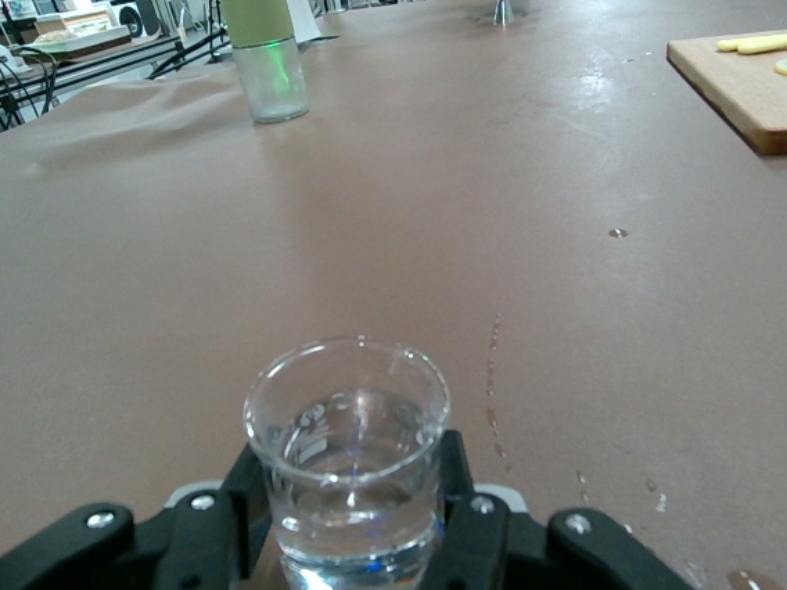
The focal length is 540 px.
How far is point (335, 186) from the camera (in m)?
0.41
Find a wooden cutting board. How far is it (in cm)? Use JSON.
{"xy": [784, 115], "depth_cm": 36.3}
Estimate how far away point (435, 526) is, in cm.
13.6
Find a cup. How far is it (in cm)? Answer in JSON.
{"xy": [347, 414], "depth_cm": 16.2}
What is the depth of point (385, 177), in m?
0.41
